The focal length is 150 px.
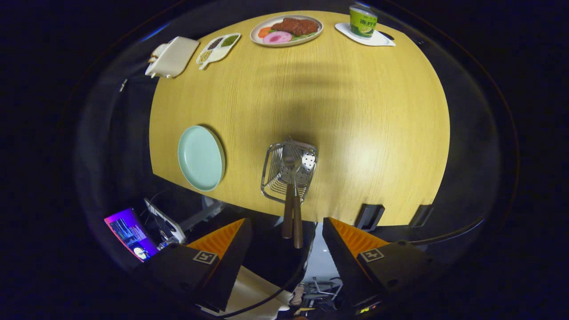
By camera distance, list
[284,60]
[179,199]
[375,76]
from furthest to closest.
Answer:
[179,199], [284,60], [375,76]

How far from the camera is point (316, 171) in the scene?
0.31 m

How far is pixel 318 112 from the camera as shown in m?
0.28

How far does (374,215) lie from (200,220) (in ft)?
4.88

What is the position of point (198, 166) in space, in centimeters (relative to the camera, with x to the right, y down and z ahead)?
(-28.6, 0.3, 40.4)

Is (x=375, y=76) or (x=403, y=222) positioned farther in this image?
(x=403, y=222)

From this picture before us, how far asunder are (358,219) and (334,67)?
1.354 ft

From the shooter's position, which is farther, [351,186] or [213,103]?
[213,103]

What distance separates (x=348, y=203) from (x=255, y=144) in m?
0.27

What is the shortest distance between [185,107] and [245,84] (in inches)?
10.09

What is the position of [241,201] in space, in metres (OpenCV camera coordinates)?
(-0.133, 0.117, 0.391)

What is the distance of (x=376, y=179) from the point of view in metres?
0.28

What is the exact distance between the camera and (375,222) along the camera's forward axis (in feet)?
0.91

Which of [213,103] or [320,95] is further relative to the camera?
[213,103]

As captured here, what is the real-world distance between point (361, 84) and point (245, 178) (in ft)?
1.25

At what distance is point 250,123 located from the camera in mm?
327

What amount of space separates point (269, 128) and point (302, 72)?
173 mm

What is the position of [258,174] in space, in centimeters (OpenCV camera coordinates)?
(-7.1, 2.5, 35.3)

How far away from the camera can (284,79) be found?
0.28 m

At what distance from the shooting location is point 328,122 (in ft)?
0.92

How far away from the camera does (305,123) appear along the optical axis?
29.4cm

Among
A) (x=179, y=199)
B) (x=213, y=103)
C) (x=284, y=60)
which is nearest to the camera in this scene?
(x=284, y=60)

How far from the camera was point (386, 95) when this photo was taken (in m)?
0.23
